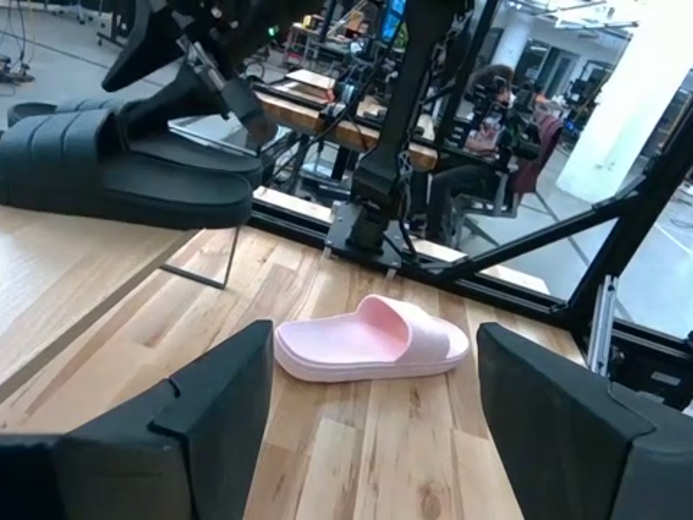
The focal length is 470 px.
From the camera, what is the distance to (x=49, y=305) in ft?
0.89

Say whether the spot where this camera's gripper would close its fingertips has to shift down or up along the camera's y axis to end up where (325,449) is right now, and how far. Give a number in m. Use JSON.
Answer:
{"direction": "down", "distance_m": 0.153}

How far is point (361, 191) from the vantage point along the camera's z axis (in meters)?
0.74

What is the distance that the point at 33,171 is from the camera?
1.205ft

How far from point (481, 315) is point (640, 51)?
4.25 meters

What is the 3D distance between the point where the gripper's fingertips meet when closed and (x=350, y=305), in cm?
54.5

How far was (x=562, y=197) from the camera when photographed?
435.1 cm

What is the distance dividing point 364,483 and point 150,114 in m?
0.39

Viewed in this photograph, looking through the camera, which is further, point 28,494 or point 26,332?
point 26,332

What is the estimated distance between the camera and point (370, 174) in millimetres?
714

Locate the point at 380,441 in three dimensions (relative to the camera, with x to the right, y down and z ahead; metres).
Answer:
(0.033, 0.176, 0.452)

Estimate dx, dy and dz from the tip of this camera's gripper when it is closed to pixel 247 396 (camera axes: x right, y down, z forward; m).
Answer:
(-0.026, 0.004, -0.026)

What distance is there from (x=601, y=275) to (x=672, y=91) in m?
4.10

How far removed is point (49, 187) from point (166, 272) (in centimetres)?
23.5

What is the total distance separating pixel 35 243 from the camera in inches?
12.49

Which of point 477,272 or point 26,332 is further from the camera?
point 477,272

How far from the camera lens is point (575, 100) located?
4322mm

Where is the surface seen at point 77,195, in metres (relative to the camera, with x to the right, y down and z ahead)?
(-0.219, -0.052, 0.376)

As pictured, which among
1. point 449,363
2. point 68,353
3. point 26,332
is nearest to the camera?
point 26,332

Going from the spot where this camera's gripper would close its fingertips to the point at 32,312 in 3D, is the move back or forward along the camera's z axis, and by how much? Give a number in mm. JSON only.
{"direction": "forward", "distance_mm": 150}

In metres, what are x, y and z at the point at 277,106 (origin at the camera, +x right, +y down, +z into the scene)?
(-0.256, -0.573, 1.744)

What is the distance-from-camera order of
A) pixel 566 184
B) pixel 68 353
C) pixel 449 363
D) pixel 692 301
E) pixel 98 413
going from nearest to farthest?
1. pixel 98 413
2. pixel 68 353
3. pixel 449 363
4. pixel 692 301
5. pixel 566 184

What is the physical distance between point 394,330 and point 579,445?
48.1 centimetres

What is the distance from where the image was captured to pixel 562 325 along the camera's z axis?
0.77 metres

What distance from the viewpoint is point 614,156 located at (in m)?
4.16

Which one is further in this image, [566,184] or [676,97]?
[566,184]

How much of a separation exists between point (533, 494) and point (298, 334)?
438mm
